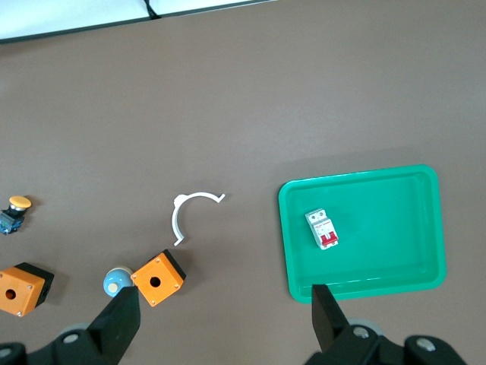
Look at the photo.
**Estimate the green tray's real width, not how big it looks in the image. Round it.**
0.33 meters

